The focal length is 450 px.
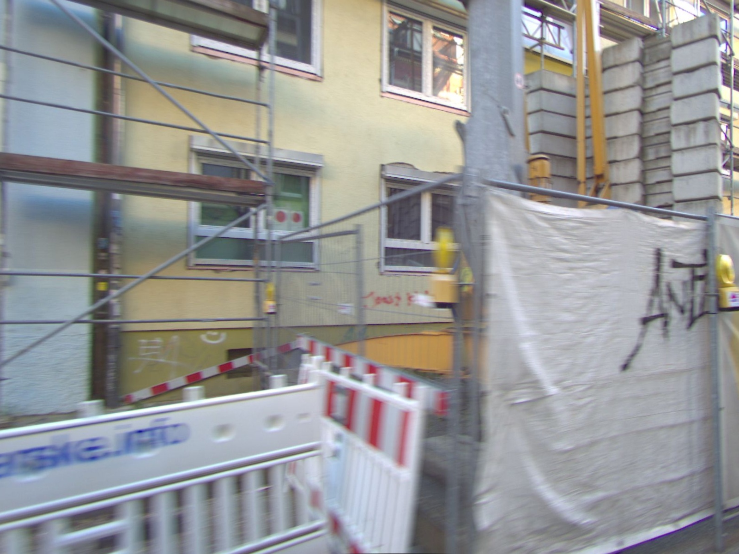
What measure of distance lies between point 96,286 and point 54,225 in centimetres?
75

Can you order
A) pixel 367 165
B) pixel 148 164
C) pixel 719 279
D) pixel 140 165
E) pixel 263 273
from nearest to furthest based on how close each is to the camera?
1. pixel 719 279
2. pixel 140 165
3. pixel 263 273
4. pixel 148 164
5. pixel 367 165

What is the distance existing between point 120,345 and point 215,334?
1073 millimetres

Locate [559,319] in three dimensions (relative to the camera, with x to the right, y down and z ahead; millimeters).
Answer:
(938, 199, 2184)

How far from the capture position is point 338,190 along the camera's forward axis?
6883mm

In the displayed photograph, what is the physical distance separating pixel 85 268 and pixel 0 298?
33.0 inches

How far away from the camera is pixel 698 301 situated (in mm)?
2720

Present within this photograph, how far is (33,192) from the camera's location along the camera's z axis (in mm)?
5245

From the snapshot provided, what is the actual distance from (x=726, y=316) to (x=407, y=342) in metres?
3.28

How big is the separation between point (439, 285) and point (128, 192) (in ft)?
16.8

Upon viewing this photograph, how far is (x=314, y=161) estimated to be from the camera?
266 inches

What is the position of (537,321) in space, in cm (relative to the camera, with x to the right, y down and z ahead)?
(80, 20, 212)

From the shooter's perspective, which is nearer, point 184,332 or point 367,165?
point 184,332

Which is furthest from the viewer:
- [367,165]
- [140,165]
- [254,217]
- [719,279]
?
[367,165]

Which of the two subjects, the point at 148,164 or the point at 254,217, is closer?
the point at 148,164

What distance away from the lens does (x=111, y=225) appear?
5.62 m

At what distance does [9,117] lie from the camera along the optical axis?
203 inches

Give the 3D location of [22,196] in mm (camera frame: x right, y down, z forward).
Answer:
(-3736, -834, 5194)

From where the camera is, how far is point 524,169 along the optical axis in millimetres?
4221

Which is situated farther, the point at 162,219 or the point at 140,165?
the point at 162,219

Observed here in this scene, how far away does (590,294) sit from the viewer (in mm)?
2290

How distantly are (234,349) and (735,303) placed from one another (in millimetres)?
5559

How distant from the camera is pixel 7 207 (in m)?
5.14
